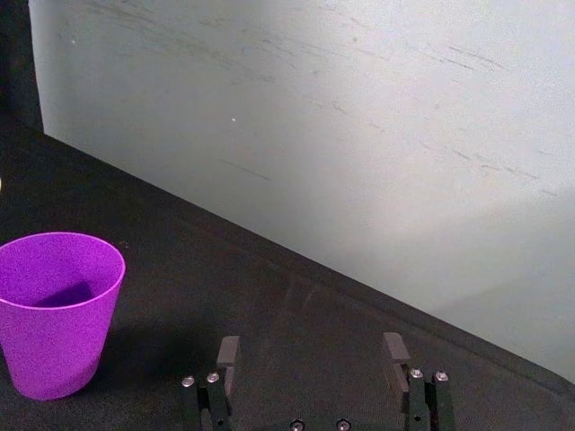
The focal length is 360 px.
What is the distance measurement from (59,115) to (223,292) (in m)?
0.777

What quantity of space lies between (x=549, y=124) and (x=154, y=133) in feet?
2.446

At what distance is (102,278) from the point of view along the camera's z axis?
216 millimetres

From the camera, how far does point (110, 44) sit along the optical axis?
0.741m

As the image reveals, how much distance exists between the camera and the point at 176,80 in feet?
2.368

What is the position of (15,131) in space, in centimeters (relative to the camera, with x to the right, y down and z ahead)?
(-36.8, -11.5, 47.5)

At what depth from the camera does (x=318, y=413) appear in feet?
0.922

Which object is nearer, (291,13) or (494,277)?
(291,13)

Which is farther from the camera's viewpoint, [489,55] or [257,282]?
[489,55]

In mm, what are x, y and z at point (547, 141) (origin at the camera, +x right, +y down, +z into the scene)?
(414, -119, 557)

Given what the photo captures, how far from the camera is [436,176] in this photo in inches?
24.85

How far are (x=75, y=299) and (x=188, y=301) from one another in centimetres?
11.4

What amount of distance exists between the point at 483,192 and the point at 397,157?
0.160 meters

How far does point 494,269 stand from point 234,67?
2.048 feet

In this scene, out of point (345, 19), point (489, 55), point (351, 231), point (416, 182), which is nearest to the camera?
point (489, 55)

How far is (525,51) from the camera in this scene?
0.525m

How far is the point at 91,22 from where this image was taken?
737 mm

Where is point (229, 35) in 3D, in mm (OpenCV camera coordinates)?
(-107, -338, 657)

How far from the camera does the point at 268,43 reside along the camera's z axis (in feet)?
2.104

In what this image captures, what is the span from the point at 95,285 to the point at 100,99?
72.2cm

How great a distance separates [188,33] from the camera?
2.233 ft

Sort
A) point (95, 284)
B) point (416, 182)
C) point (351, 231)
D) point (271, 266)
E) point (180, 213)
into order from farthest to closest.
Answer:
point (351, 231) → point (416, 182) → point (180, 213) → point (271, 266) → point (95, 284)

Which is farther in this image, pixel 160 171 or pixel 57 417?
pixel 160 171
